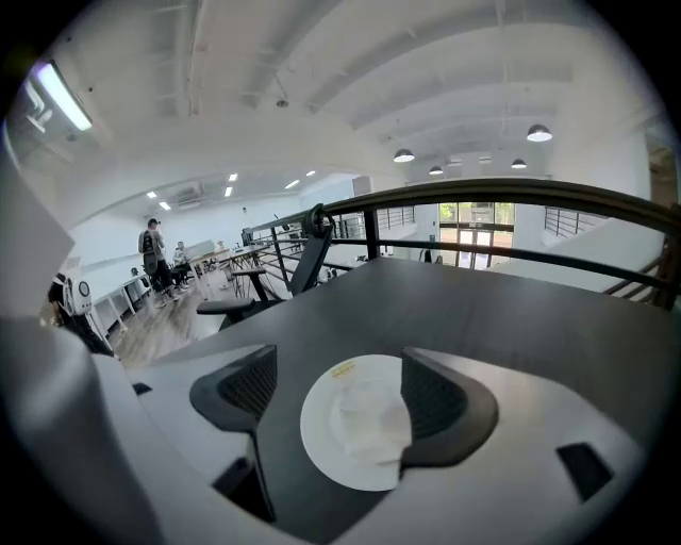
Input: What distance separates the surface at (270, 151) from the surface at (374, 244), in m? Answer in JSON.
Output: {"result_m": 3.581}
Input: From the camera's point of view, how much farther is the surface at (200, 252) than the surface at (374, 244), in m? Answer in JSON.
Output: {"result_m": 1.680}
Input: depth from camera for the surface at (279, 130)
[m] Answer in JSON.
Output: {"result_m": 2.802}
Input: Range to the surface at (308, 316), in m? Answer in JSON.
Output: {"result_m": 0.345}
